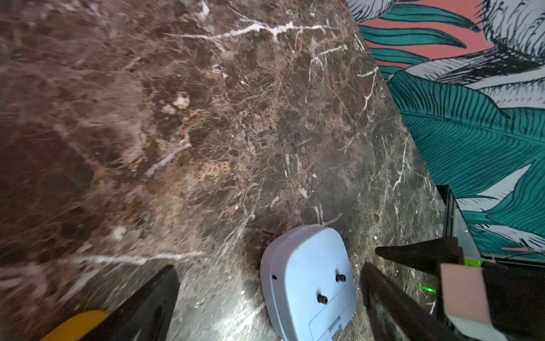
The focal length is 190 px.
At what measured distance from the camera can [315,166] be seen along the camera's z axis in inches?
10.31

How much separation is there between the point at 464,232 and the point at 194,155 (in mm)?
815

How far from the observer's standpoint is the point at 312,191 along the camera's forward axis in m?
0.249

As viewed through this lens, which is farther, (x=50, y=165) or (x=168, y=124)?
(x=168, y=124)

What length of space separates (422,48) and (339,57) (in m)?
0.257

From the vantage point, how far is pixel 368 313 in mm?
89

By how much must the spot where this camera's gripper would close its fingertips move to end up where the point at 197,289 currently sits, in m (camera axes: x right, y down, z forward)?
(-0.056, 0.043, 0.058)

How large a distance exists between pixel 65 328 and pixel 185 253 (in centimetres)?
6.9

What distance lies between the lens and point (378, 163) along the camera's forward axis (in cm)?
36.4

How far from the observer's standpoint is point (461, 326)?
0.329ft

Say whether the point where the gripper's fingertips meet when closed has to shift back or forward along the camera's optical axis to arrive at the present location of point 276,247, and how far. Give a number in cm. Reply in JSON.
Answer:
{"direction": "forward", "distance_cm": 8.7}

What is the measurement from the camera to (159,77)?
0.554 feet

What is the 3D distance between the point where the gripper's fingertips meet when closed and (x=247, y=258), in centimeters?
9.5

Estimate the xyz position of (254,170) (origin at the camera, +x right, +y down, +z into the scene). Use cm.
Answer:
(-1.4, 0.5, 20.5)

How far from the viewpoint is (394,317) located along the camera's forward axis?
71 millimetres

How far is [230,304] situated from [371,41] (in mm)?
617

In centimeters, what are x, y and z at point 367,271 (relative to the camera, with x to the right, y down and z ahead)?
(4.7, 4.7, 9.0)

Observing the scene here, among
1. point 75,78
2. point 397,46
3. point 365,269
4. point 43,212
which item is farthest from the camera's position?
point 397,46

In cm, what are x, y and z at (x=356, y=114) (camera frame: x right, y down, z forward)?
(16.5, -8.7, 35.2)

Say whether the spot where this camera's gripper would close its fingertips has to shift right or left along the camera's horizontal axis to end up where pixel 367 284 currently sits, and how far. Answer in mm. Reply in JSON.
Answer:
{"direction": "right", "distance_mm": 47}

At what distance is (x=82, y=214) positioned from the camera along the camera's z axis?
0.410 feet

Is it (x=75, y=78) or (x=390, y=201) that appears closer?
(x=75, y=78)

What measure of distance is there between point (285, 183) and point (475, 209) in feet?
2.330

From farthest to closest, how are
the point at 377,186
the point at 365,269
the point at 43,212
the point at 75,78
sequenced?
the point at 377,186 > the point at 75,78 > the point at 43,212 > the point at 365,269

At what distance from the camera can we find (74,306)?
11.5 cm
